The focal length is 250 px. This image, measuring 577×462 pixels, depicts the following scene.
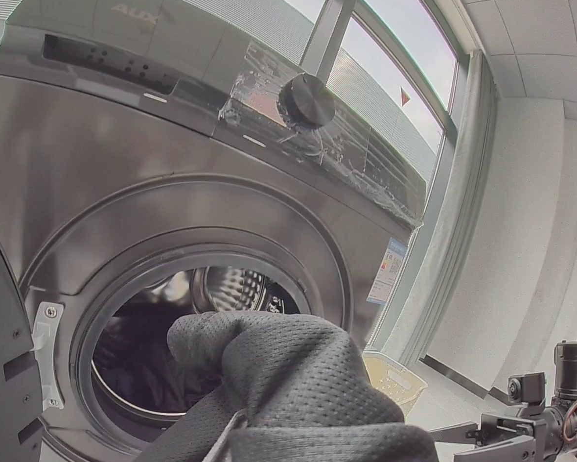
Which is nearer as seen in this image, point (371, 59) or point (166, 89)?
point (166, 89)

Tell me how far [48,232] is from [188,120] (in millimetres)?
153

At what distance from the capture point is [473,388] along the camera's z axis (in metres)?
1.711

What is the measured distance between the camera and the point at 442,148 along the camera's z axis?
1.992 meters

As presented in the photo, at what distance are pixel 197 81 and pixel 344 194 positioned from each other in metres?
0.205

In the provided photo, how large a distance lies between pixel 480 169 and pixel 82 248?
105.90 inches

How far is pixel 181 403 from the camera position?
1.062ft

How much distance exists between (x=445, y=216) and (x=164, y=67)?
2105 millimetres

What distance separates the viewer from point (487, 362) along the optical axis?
1.721 meters

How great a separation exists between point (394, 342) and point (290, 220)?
1.924 meters

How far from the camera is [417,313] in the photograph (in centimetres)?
174.9

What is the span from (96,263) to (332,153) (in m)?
0.267

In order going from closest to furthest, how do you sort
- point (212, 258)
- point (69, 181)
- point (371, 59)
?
point (69, 181)
point (212, 258)
point (371, 59)

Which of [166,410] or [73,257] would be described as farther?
[166,410]

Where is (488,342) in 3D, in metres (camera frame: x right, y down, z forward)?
(1.791, 0.883, 1.781)

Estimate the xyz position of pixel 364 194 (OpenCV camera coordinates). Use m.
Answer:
(0.101, -0.050, 0.336)

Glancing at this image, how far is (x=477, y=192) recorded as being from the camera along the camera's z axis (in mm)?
2036

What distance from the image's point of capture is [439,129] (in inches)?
76.60

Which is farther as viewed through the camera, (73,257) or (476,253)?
(476,253)

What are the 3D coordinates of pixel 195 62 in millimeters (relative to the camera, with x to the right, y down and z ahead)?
(-75, -148, 194)

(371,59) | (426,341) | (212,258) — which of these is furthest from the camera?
(426,341)

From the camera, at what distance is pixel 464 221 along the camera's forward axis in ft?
6.335

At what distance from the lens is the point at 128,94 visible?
17.5 centimetres
